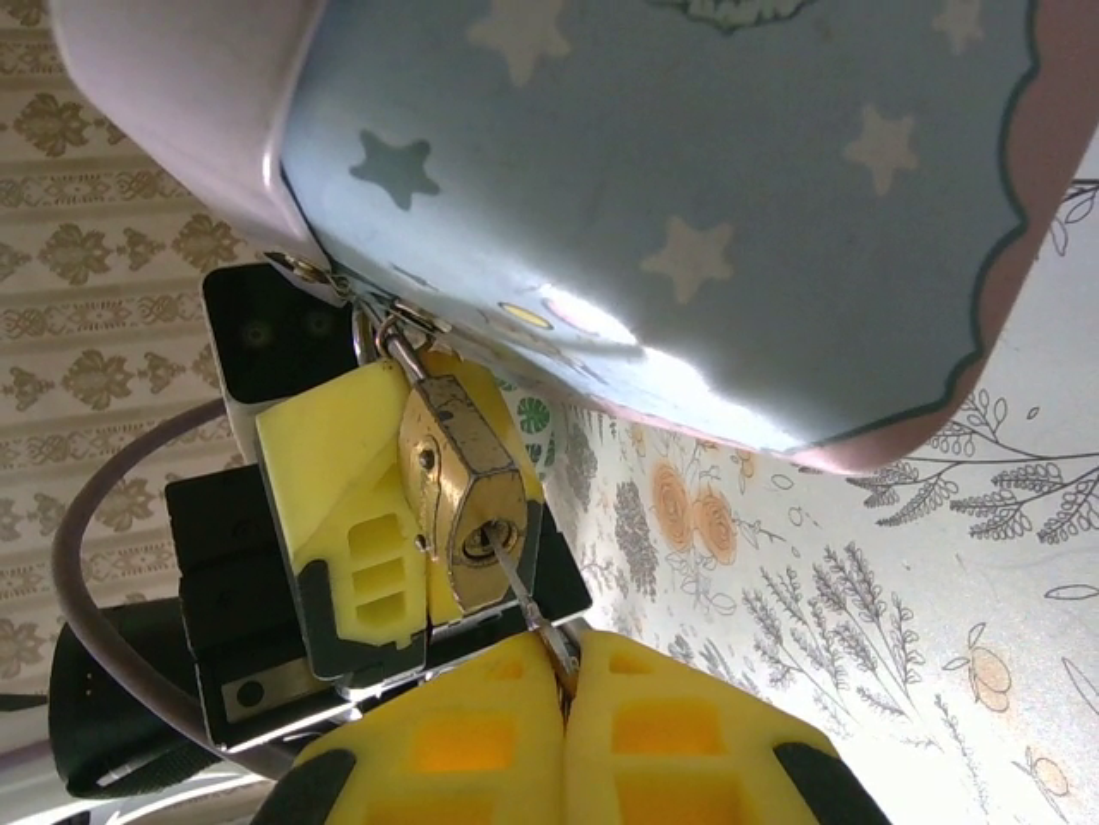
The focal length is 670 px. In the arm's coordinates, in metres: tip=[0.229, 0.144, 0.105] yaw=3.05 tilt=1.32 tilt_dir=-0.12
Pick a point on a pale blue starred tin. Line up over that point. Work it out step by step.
Pale blue starred tin: at (687, 207)
Spot straight below the gripper: (1094, 552)
Offset right in the image ≈ 0.023 m (as if seen from straight overhead; perspective puts the point's pixel left of the landing spot)
Offset up in the image ≈ 0.063 m
Image right, in the arm's axes = (cos(yaw), sin(yaw)) = (cos(3.05), sin(3.05)) = (-0.996, 0.091)
Image up, in the arm's axes = (-sin(yaw), cos(yaw)) = (-0.091, -0.996)
Move = offset right × image right + offset up × image up = 0.023 × (-0.996, 0.091) + 0.063 × (-0.091, -0.996) = (-0.029, -0.061) m
Target = tip + move = (0.229, 0.144) + (-0.029, -0.061) = (0.200, 0.083) m
Length of the move = √((-0.029)² + (-0.061)²) = 0.068 m
Lined up to begin with (within 0.02 m)? 0.068 ≥ 0.02, so no
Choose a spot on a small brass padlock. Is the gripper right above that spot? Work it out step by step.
Small brass padlock: at (461, 485)
Spot straight below the gripper: (1094, 552)
Offset right in the image ≈ -0.016 m
Offset up in the image ≈ 0.022 m
Image right, in the arm's axes = (cos(yaw), sin(yaw)) = (cos(3.05), sin(3.05)) = (-0.996, 0.091)
Image up, in the arm's axes = (-sin(yaw), cos(yaw)) = (-0.091, -0.996)
Move = offset right × image right + offset up × image up = -0.016 × (-0.996, 0.091) + 0.022 × (-0.091, -0.996) = (0.014, -0.023) m
Target = tip + move = (0.229, 0.144) + (0.014, -0.023) = (0.243, 0.121) m
Length of the move = √(0.014² + (-0.023)²) = 0.027 m
Lined up (within 0.02 m)? 0.027 ≥ 0.02, so no
